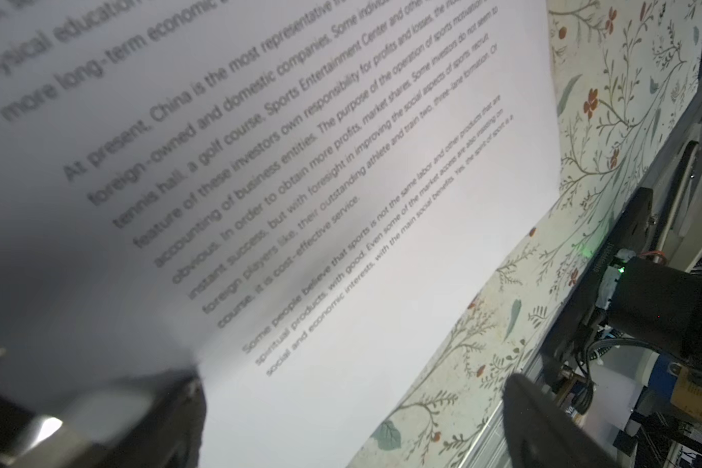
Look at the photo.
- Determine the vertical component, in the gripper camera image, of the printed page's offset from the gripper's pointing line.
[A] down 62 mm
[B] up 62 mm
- B
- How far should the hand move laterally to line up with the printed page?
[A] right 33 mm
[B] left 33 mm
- B
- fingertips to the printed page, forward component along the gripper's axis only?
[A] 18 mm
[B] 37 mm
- A
